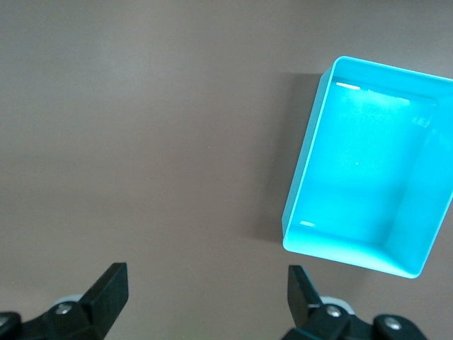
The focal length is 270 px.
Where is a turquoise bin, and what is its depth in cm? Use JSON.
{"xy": [369, 201], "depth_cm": 54.6}
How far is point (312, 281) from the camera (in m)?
0.59
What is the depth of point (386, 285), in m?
0.58
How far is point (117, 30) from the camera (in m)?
0.51
